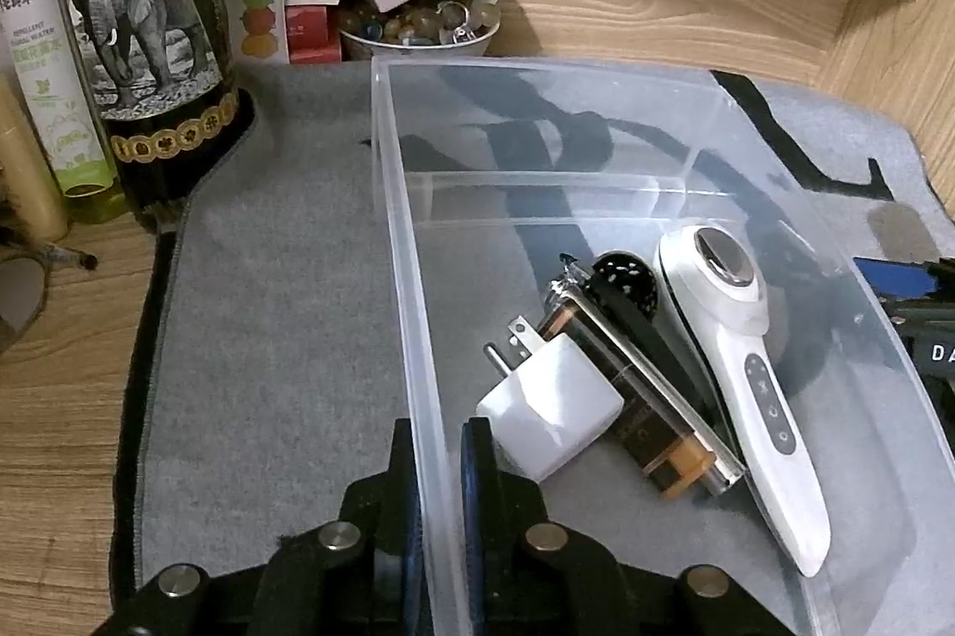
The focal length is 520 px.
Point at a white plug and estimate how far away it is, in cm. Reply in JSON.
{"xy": [552, 404], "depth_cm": 14.4}
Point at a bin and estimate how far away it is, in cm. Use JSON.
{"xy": [412, 301], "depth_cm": 11.6}
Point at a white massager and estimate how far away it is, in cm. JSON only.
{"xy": [752, 350], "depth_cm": 17.7}
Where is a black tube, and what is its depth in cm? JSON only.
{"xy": [623, 286], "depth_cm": 19.3}
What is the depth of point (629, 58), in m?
0.412
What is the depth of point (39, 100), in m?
0.179
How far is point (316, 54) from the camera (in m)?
0.261
